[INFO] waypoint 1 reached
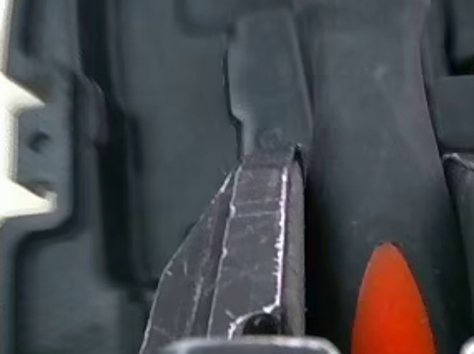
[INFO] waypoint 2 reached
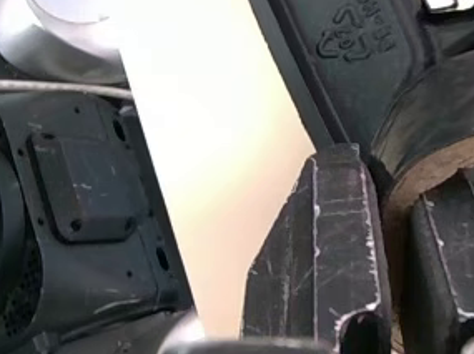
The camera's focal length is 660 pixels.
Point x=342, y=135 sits 11.9 centimetres from the camera.
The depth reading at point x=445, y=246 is 6.8 centimetres.
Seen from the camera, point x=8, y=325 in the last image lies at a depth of 27.0 centimetres.
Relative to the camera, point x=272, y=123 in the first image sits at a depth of 11.6 centimetres.
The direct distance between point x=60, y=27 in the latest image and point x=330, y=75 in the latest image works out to 26.3 centimetres.
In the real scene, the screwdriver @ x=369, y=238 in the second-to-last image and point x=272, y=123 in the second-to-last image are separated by 3.7 centimetres, point to point.
